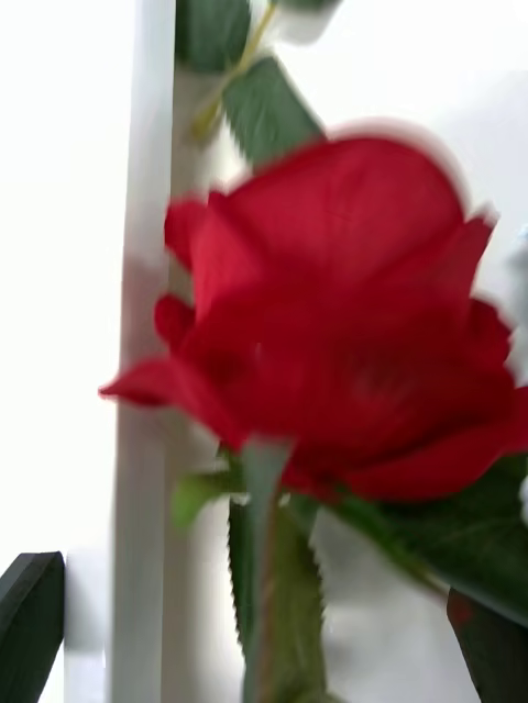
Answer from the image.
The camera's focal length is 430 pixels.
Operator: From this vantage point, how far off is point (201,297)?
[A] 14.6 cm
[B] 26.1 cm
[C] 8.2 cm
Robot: [C]
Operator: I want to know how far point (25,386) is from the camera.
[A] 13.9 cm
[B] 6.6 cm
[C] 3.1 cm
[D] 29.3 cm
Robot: [A]
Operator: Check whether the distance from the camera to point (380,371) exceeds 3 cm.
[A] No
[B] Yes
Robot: [B]
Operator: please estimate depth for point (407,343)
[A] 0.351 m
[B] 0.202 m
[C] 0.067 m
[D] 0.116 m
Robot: [C]
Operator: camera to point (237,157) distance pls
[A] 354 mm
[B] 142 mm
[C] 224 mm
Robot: [B]
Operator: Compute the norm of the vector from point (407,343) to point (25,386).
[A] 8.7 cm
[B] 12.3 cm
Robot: [B]
